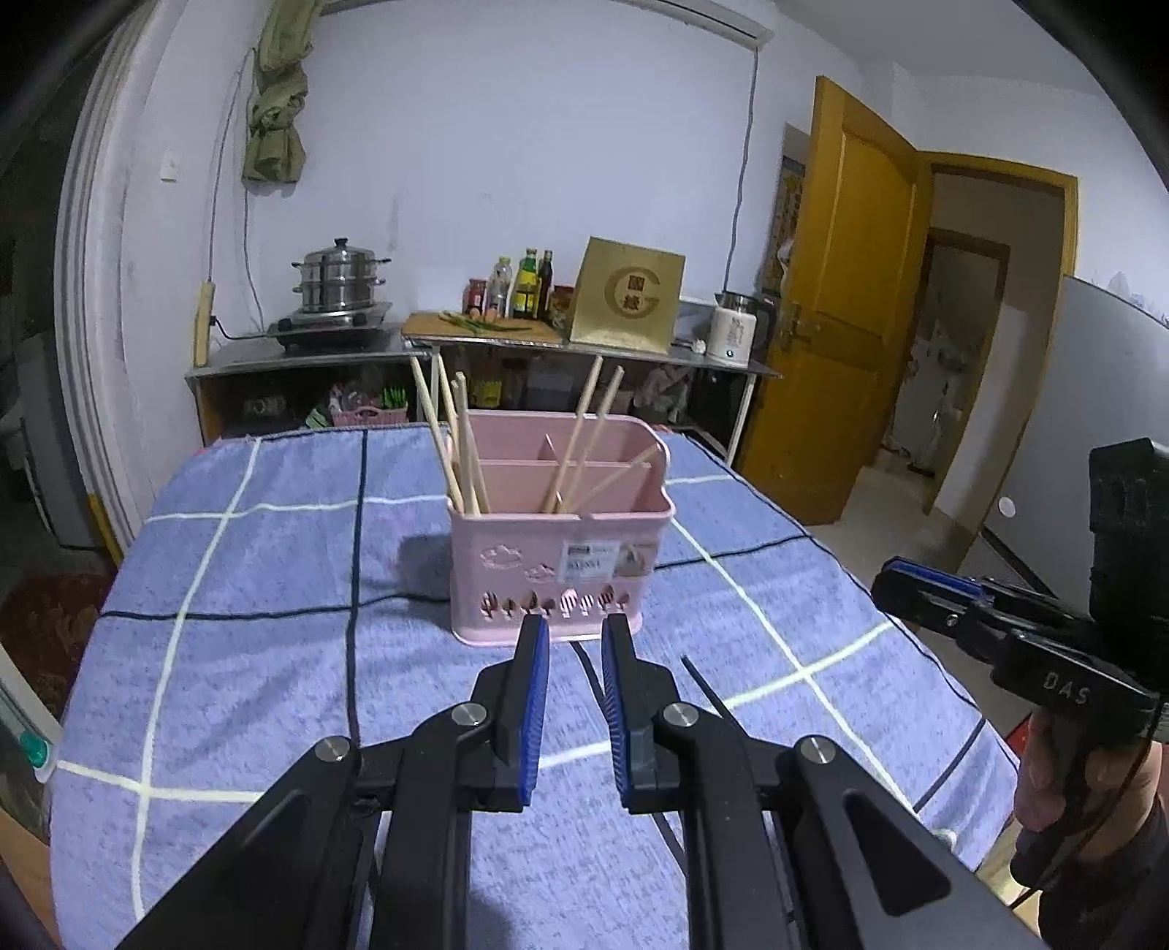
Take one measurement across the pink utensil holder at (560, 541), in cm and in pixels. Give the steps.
Physical size: about 13.6 cm
Opposite edges: (451, 528), (665, 528)
Size in pixels = 665 - 451 = 214 px
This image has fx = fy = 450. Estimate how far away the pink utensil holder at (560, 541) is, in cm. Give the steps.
Depth = focal length * physical size / size in pixels = 450 * 13.6 / 214 = 28.6 cm
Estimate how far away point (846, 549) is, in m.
1.86
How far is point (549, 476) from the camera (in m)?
0.31
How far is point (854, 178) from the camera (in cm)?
108.1
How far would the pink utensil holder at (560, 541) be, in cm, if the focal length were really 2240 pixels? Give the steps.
Depth = focal length * physical size / size in pixels = 2240 * 13.6 / 214 = 142.4 cm
